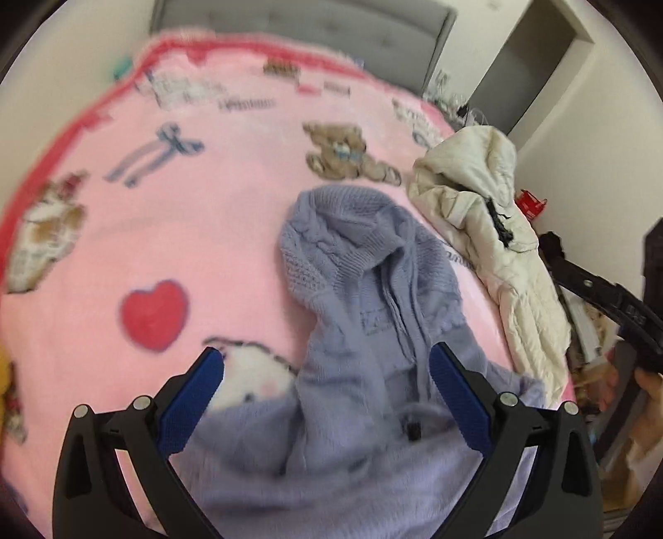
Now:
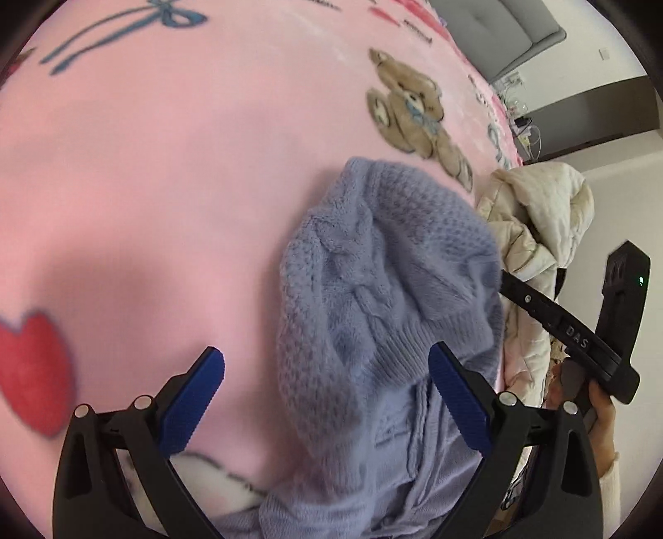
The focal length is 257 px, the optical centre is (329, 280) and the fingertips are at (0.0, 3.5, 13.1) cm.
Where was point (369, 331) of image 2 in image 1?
[330, 260]
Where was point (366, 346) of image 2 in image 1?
[332, 267]
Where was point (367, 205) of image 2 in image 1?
[311, 208]
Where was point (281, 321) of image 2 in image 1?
[286, 266]
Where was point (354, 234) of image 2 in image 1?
[308, 221]
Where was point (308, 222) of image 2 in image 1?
[287, 223]
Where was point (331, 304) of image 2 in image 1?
[307, 254]
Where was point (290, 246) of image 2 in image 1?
[281, 234]
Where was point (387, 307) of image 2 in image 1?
[334, 246]
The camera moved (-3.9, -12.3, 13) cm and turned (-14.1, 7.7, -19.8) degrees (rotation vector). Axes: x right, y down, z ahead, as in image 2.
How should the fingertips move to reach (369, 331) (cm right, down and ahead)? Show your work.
Same point in image 1: (330, 260)
Lens distortion: small
Corrected for the turn = (330, 260) rotated by (14.1, -7.7, 19.8) degrees = (313, 190)
Shift in y = 190 − 331 = -141 px
Pixels from centre = 190 − 280 = -90 px
Depth = (focal length × move down − pixels from centre × move ahead) ÷ shift = (257 × (-12.3) − (-90) × 13) ÷ (-141) = (-3161.1 − (-1170)) ÷ (-141) = -1991.1 ÷ (-141) = 14.1 cm
Right of the camera = (x − centre x) × depth ÷ focal length = (369 − 329) × 14.1 ÷ 257 = 2.2 cm
Down from the camera = (y − centre y) × depth ÷ focal length = (331 − 280) × 14.1 ÷ 257 = 2.8 cm
Offset = (right, down, depth) − fingertips = (2.2, 2.8, 14.1) − (0.0, 3.5, 13.1) = (2.2, -0.7, 1.0) cm
Between the fingers? maybe
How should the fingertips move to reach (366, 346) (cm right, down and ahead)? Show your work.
Same point in image 1: (332, 267)
Lens distortion: small
Corrected for the turn = (332, 267) rotated by (14.1, -7.7, 19.8) degrees = (313, 198)
Shift in y = 198 − 346 = -148 px
Pixels from centre = 198 − 280 = -82 px
Depth = (focal length × move down − pixels from centre × move ahead) ÷ shift = (257 × (-12.3) − (-82) × 13) ÷ (-148) = (-3161.1 − (-1066)) ÷ (-148) = -2095.1 ÷ (-148) = 14.2 cm
Right of the camera = (x − centre x) × depth ÷ focal length = (366 − 329) × 14.2 ÷ 257 = 2.0 cm
Down from the camera = (y − centre y) × depth ÷ focal length = (346 − 280) × 14.2 ÷ 257 = 3.6 cm
Offset = (right, down, depth) − fingertips = (2.0, 3.6, 14.2) − (0.0, 3.5, 13.1) = (2.0, 0.1, 1.1) cm
Between the fingers? maybe
